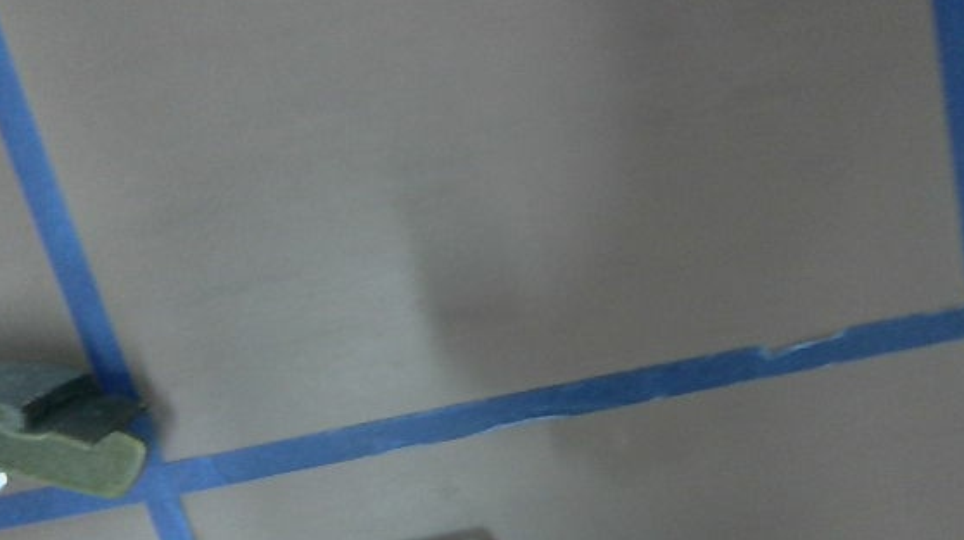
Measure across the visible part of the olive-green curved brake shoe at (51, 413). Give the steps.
True span ≈ 3.2 cm
Edge pixels: (51, 364), (51, 483)
Span in pixels = 483 − 364 = 119 px
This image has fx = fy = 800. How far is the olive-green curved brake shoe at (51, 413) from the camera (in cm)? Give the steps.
Depth = focal length × true span / span in pixels = 800 × 3.2 / 119 = 21.5 cm
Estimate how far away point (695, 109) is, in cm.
20.4
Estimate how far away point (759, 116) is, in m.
0.205
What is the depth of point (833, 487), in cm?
22.8
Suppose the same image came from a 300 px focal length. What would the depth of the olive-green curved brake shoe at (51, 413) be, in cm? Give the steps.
Depth = focal length × true span / span in pixels = 300 × 3.2 / 119 = 8.1 cm
